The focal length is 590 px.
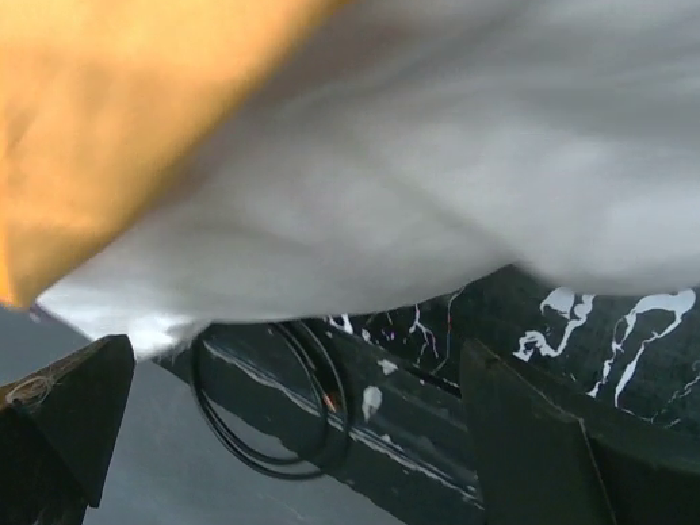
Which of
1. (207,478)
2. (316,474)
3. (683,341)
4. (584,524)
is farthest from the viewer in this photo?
(207,478)

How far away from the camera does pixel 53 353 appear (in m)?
0.629

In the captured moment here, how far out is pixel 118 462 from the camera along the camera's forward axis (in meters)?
0.619

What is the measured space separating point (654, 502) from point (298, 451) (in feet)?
1.343

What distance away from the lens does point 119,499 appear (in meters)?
0.645

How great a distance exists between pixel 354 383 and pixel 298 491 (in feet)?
0.419

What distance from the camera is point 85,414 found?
0.117m

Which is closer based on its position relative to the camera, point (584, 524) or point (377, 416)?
point (584, 524)

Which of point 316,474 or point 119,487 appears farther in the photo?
point 119,487

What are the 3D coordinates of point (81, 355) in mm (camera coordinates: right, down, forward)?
(-58, 20, 124)

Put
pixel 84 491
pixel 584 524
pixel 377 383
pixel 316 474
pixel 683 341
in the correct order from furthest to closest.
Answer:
pixel 316 474
pixel 377 383
pixel 683 341
pixel 84 491
pixel 584 524

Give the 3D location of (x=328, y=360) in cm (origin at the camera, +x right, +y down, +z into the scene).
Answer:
(-1.6, 6.8, 40.3)

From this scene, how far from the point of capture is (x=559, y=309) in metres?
0.309

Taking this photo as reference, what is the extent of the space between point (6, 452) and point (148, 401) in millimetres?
494

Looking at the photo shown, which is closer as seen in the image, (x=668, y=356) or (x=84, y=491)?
(x=84, y=491)

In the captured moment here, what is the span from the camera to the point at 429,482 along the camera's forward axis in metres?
0.391

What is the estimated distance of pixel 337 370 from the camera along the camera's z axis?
408 millimetres

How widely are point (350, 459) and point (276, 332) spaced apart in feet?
0.351

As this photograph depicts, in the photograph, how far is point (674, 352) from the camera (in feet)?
0.935

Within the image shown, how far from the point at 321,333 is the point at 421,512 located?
142 mm

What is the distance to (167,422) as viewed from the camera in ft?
1.775

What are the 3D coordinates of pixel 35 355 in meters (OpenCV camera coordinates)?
(-0.364, 0.107, 0.656)

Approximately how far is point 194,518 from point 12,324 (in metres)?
0.316
